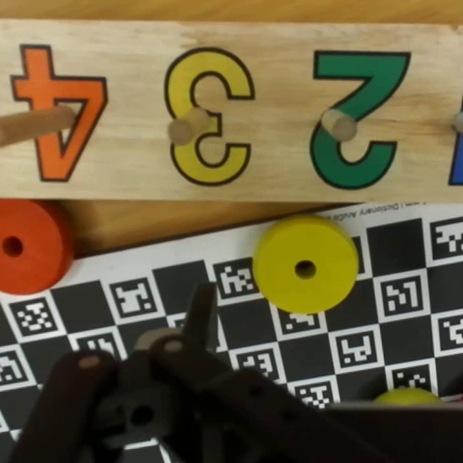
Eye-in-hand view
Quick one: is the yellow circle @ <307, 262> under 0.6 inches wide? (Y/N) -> N
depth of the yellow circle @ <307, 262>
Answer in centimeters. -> 16.9 centimeters
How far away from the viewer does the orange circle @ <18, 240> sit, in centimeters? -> 16.7 centimeters
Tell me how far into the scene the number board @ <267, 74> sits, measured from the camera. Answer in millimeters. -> 139 millimeters
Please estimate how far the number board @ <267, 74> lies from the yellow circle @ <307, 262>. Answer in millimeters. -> 66 millimeters
